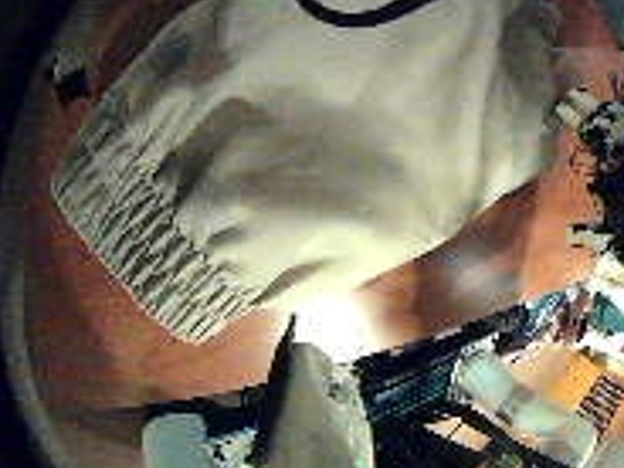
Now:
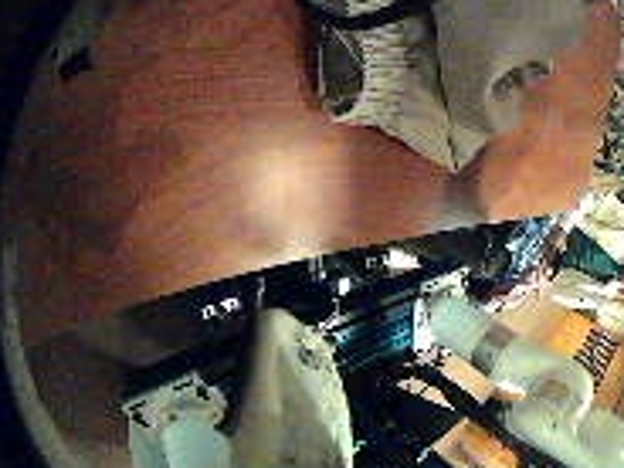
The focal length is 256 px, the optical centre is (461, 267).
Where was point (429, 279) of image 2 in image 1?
[467, 344]
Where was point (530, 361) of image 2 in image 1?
[545, 418]
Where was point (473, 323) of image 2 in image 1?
[499, 384]
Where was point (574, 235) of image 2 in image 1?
[587, 292]
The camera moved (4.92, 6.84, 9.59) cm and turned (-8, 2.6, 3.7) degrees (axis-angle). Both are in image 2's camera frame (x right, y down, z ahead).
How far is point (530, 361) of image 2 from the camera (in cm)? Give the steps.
In image 1: (545, 418)
Lens distortion: too large to triangulate
Depth ~ 37.9 cm
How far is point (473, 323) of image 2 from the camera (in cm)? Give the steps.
In image 1: (499, 384)
Lens distortion: too large to triangulate
Depth ~ 44.1 cm
